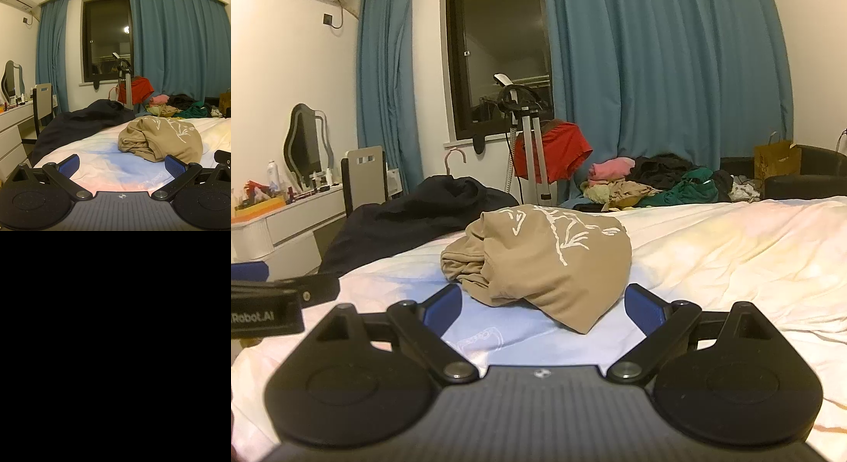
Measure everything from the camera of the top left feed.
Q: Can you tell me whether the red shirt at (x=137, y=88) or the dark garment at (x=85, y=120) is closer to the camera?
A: dark garment
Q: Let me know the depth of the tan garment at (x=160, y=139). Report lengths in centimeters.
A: 41.3
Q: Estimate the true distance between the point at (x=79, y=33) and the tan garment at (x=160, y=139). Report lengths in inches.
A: 74.9
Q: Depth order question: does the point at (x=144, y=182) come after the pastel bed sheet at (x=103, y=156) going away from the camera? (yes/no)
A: no
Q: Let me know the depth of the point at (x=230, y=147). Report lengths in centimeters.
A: 38.4
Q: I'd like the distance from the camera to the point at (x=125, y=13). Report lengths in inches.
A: 60.7
